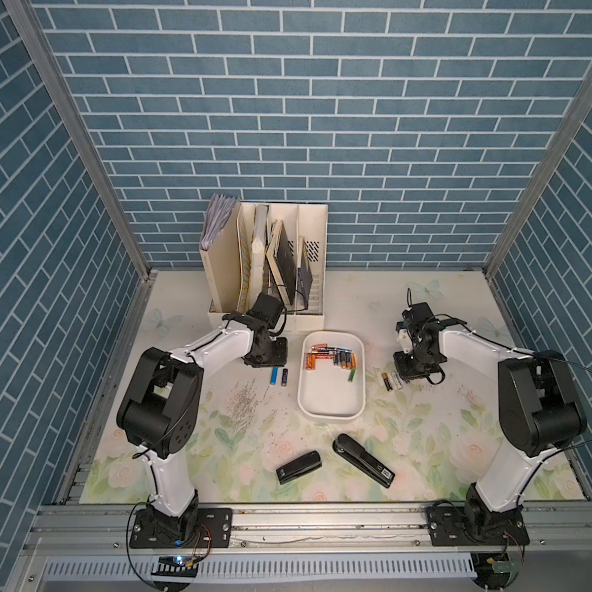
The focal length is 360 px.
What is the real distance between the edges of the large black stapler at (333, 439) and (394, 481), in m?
0.16
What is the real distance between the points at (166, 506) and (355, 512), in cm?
40.3
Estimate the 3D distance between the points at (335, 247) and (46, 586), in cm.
106.2
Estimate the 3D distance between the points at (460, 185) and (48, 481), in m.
1.26
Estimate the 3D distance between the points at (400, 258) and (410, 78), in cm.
56.1
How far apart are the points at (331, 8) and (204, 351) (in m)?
0.71
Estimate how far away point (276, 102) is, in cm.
85.7
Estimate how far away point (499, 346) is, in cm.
59.1
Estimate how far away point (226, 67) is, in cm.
80.0
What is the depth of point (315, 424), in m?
0.89
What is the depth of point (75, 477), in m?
0.84
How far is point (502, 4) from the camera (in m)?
0.72
